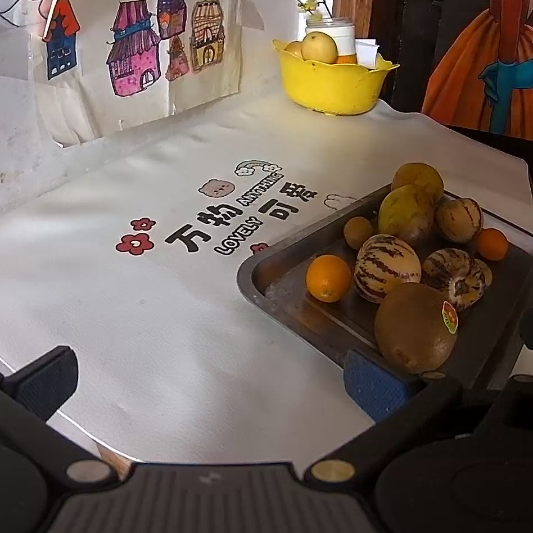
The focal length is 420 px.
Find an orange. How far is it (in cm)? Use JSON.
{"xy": [330, 274], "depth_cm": 28.5}
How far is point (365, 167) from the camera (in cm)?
49.7
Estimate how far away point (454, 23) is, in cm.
78.9
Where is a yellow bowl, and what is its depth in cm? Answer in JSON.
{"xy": [346, 89], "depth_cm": 59.3}
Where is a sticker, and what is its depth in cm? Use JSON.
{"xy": [448, 312], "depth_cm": 22.4}
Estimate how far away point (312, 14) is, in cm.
62.4
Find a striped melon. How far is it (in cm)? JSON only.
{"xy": [386, 261], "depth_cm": 27.0}
